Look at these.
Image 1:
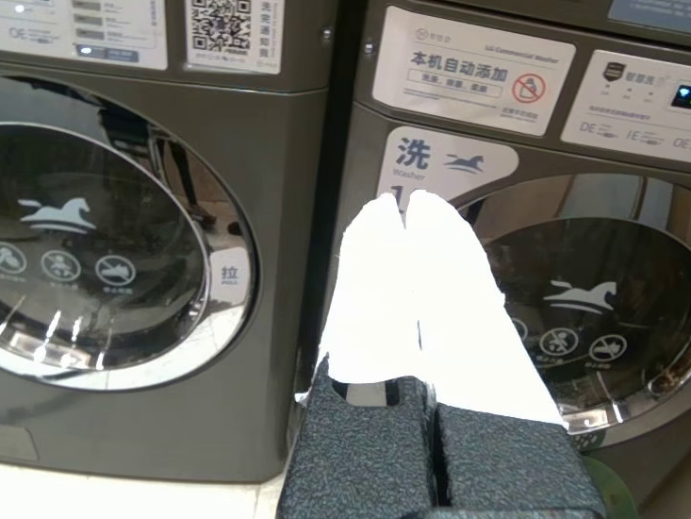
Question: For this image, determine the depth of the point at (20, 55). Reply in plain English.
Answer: Looking through the camera, the point at (20, 55) is about 25.5 inches away.

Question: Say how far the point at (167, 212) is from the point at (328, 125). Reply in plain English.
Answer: Between the point at (167, 212) and the point at (328, 125), the distance is 9.5 inches.

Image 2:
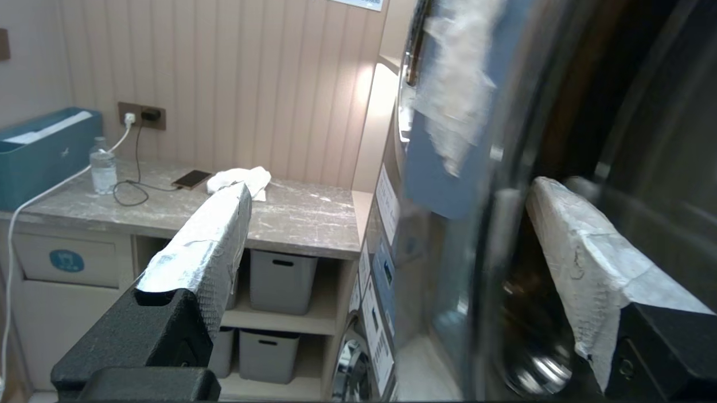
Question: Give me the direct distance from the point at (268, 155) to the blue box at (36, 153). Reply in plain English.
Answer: From the point at (268, 155) to the blue box at (36, 153) it is 29.7 inches.

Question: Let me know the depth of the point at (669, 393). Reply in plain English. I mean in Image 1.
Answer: Looking through the camera, the point at (669, 393) is about 36.6 inches away.

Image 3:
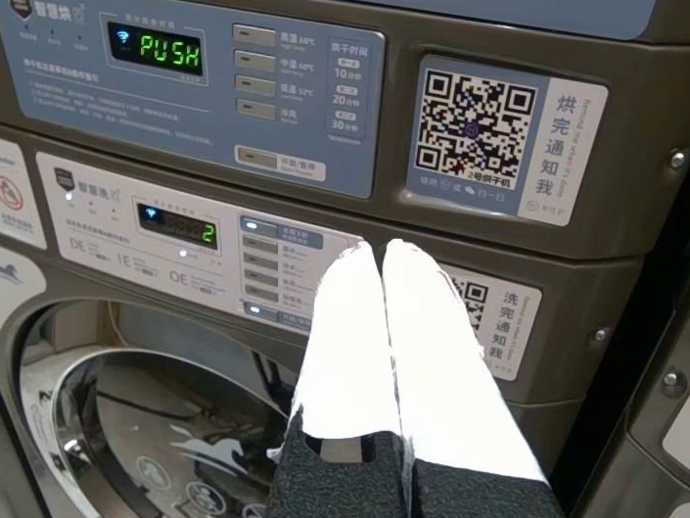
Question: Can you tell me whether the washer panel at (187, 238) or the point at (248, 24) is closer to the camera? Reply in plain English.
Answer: Measured from the camera, the closer of the washer panel at (187, 238) and the point at (248, 24) is the point at (248, 24).

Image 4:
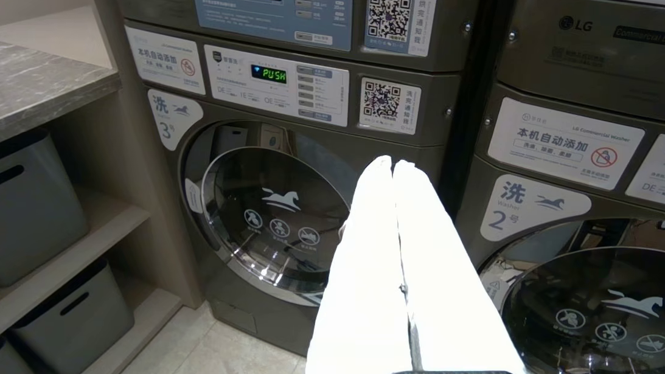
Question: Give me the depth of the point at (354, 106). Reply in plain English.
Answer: The point at (354, 106) has a depth from the camera of 27.3 inches.

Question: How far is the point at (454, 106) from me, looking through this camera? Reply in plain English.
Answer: The depth of the point at (454, 106) is 25.8 inches.

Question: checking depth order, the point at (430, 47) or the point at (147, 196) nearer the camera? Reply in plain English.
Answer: Depth-wise, of the point at (430, 47) and the point at (147, 196), the nearer is the point at (430, 47).

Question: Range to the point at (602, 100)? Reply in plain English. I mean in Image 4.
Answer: Looking through the camera, the point at (602, 100) is about 20.4 inches away.

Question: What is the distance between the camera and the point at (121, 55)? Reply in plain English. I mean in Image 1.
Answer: Measured from the camera, the point at (121, 55) is 25.5 inches away.

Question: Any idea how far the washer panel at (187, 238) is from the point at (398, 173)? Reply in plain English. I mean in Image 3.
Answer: As the crow flies, the washer panel at (187, 238) to the point at (398, 173) is 7.2 inches.

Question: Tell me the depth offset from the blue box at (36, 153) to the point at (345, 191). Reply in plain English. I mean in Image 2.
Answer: The point at (345, 191) is farther from the camera than the blue box at (36, 153) by 21.8 inches.

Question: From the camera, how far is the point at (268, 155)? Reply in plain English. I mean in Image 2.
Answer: The camera is separated from the point at (268, 155) by 62.8 inches.

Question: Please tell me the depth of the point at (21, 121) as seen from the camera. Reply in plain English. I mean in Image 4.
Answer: The depth of the point at (21, 121) is 30.6 inches.

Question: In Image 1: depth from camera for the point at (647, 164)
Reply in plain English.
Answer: The photo places the point at (647, 164) at a depth of 26.2 inches.

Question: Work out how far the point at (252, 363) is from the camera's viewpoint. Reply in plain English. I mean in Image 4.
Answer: From where the picture was taken, the point at (252, 363) is about 49.7 inches away.

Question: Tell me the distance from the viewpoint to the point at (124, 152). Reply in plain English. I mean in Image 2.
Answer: Measured from the camera, the point at (124, 152) is 59.8 inches away.

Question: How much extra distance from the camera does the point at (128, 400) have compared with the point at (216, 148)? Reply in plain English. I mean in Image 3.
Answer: Taking the point at (216, 148) as the reference, the point at (128, 400) is farther away by 10.3 inches.

